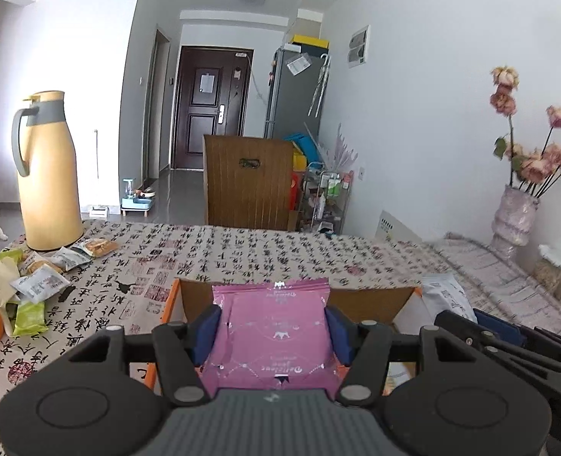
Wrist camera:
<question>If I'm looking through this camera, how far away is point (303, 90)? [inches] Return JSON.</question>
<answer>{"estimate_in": 109.2}</answer>
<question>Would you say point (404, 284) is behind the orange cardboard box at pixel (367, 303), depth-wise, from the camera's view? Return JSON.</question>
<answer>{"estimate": true}</answer>
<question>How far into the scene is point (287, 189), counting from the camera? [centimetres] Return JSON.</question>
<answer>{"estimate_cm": 123.5}</answer>
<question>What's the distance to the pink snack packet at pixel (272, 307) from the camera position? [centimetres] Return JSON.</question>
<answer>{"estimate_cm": 13.6}</answer>
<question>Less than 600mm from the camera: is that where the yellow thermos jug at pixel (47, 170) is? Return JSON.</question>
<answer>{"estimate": true}</answer>
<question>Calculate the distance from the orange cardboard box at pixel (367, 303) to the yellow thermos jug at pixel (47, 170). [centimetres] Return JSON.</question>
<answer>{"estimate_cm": 58.8}</answer>
